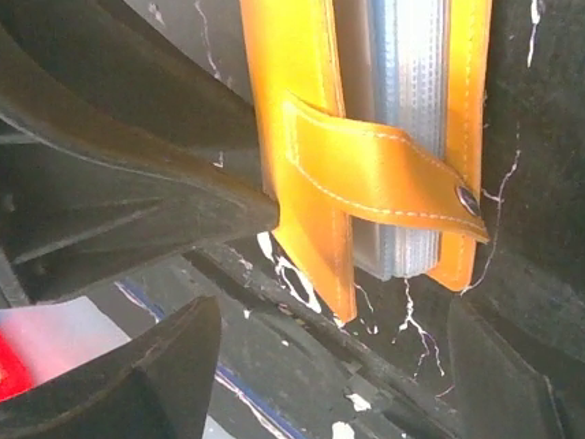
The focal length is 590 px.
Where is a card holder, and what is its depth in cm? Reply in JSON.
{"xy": [377, 177], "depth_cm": 13.2}
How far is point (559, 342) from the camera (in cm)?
17.1
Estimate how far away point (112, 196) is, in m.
0.163
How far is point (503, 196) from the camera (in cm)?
16.3
